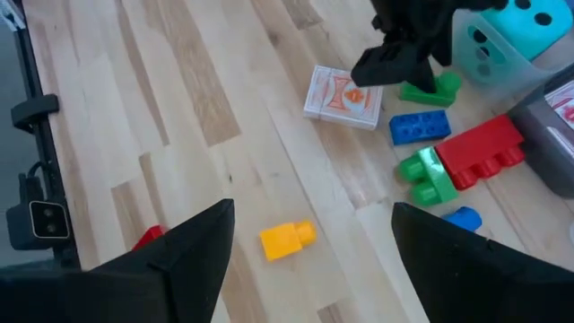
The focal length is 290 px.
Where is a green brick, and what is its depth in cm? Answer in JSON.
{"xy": [421, 169], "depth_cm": 32.9}
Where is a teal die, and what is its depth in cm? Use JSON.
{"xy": [533, 22], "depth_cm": 30.8}
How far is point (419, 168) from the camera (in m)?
0.329
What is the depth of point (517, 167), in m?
0.352
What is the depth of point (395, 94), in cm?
38.5
